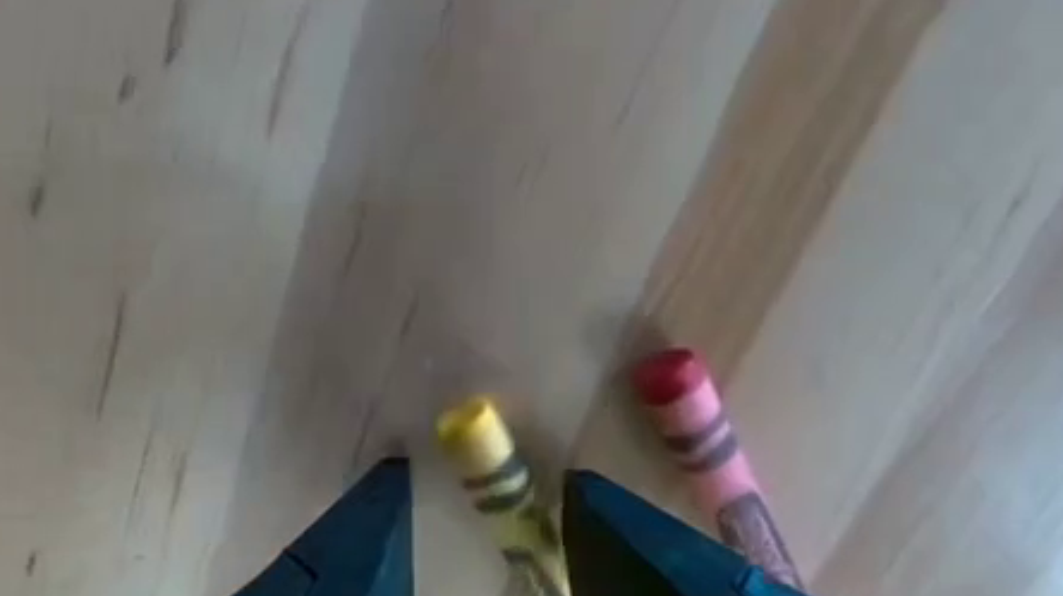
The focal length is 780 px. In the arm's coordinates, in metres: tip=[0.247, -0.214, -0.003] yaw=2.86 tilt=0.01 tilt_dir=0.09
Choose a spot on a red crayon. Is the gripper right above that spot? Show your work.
Red crayon: pixel (671, 376)
Going straight down, the gripper lands at: (505, 482)
Gap right in the image: about 0.022 m
Gap up in the image: about 0.018 m
Image right, in the arm's axes = (cos(yaw), sin(yaw)) = (cos(2.86), sin(2.86)) = (-0.961, 0.278)
Image up, in the arm's axes = (-sin(yaw), cos(yaw)) = (-0.278, -0.961)
Move = gap right * image right + gap up * image up = 0.022 * (-0.961, 0.278) + 0.018 * (-0.278, -0.961) = (-0.026, -0.011) m
Target = tip + move = (0.247, -0.214) + (-0.026, -0.011) = (0.221, -0.225) m
Length of the move = sqrt((-0.026)^2 + (-0.011)^2) = 0.028 m
Lined up (within 0.02 m)? 0.028 >= 0.02, so no
